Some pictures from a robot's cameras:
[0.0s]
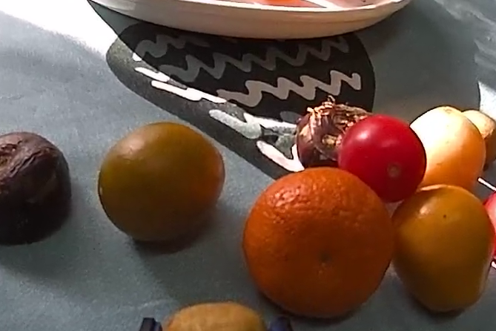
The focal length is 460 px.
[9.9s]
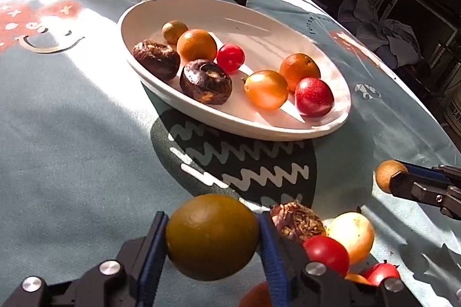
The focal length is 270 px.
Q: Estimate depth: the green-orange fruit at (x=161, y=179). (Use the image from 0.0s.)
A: It's about 5.3in away.
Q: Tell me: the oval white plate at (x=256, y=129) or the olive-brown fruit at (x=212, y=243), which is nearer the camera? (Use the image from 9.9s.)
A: The olive-brown fruit.
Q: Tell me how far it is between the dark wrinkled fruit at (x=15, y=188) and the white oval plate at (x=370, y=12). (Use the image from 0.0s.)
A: Straight line: 7.5in.
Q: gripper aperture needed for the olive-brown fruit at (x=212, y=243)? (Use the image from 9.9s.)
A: Maybe 1.5in.
